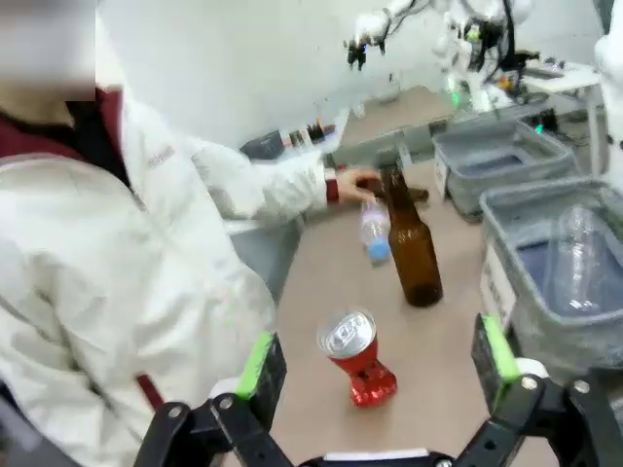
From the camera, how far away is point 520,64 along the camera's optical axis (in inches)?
72.98

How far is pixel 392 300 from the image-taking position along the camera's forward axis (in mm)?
488

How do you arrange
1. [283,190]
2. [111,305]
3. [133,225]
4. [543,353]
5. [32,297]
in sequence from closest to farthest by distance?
[543,353]
[32,297]
[111,305]
[133,225]
[283,190]

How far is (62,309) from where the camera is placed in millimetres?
306

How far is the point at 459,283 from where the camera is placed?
1.512ft

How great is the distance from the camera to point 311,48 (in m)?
2.933

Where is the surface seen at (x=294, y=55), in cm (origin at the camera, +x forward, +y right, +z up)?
(299.7, -16.2, 170.9)

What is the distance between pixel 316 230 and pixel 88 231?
1.616 feet

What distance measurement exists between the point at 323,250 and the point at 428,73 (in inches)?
114.24

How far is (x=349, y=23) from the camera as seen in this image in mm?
2750

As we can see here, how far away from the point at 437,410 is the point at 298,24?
330.0 cm

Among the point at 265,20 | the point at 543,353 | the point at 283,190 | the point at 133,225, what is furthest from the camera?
the point at 265,20

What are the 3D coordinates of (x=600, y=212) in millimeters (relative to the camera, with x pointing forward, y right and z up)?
(399, 429, 39)

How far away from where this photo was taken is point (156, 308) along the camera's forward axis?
0.390m

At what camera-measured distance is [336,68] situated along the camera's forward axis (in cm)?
300.3

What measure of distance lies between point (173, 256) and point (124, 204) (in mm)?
95

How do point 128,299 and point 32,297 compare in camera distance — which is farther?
point 128,299

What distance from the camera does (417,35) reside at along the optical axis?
2.709 metres

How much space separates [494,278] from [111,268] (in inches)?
17.33

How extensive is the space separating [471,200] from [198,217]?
0.434m

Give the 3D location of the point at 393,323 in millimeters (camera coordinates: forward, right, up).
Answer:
(447, 108, -111)

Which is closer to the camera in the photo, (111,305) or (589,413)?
(589,413)

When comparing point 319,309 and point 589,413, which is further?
point 319,309
